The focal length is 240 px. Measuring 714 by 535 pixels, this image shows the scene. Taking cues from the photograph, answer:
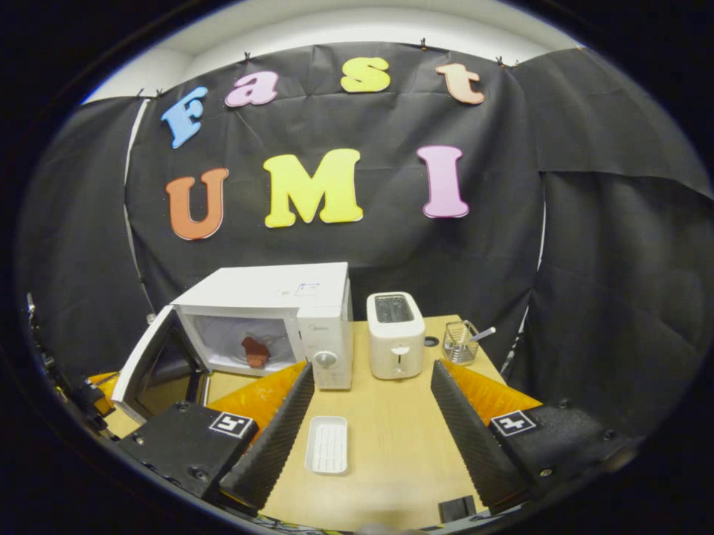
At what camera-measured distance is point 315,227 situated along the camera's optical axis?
851 millimetres

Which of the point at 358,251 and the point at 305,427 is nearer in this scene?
the point at 305,427

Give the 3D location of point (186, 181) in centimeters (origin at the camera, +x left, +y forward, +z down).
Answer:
(73.4, 76.6, -42.3)

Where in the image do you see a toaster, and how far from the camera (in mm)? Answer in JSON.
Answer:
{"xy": [396, 334], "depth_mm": 470}

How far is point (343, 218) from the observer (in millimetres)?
835

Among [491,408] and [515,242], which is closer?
[491,408]

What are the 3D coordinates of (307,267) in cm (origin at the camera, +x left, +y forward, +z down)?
(13.8, 65.5, 0.1)

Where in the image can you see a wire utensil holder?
(459, 342)

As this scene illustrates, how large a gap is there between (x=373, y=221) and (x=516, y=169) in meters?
0.641

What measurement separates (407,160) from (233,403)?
892mm

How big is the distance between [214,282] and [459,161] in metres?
0.919

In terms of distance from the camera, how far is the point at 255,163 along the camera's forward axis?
0.779m

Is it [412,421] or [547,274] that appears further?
[547,274]

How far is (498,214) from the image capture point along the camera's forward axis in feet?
2.574

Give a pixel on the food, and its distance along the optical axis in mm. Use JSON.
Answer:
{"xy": [254, 351], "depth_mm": 550}

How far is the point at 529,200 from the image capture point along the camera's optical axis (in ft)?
2.440

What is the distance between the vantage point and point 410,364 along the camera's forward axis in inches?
19.29

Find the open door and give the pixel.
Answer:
(145,368)

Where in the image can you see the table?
(390, 461)

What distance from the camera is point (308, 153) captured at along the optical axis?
0.787 metres

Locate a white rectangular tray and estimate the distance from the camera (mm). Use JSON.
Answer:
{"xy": [327, 444], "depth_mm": 315}

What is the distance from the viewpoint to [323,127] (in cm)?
75.2

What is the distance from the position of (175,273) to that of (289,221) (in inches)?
24.92
